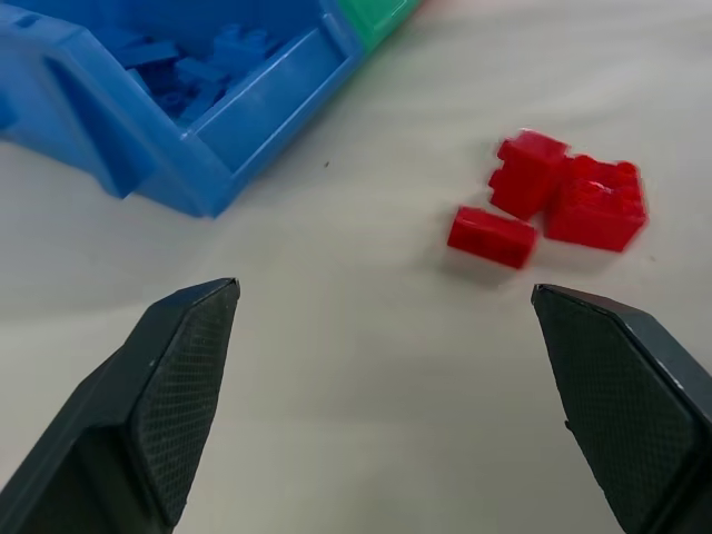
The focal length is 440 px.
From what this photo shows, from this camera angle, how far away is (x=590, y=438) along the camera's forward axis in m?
0.08

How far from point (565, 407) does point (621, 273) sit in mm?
105

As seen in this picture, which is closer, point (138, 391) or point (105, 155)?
point (138, 391)

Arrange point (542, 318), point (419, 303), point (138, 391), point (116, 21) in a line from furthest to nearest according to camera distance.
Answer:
point (116, 21) > point (419, 303) > point (542, 318) > point (138, 391)

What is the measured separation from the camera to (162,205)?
0.20 m

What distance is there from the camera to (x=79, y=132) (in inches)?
6.53

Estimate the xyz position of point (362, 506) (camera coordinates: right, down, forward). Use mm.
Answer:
(2, 59, 108)

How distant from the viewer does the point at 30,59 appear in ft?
0.50

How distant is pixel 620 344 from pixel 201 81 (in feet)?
0.80

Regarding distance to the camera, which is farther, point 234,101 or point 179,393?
point 234,101

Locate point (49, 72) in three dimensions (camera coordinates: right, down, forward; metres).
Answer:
(-0.106, -0.068, 0.151)

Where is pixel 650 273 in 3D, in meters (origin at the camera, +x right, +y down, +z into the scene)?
(0.114, 0.002, 0.167)

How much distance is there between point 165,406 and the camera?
0.07m

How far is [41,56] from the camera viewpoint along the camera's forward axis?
147 mm

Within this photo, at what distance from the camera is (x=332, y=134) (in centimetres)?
22.4

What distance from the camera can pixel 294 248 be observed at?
0.18 m

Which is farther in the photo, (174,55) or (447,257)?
(174,55)

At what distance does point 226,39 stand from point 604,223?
0.21m

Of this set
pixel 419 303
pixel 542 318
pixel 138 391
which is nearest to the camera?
pixel 138 391

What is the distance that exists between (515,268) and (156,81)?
22.1cm

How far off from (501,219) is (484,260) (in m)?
0.02

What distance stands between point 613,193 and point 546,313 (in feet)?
0.34

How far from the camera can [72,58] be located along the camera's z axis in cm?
14.0
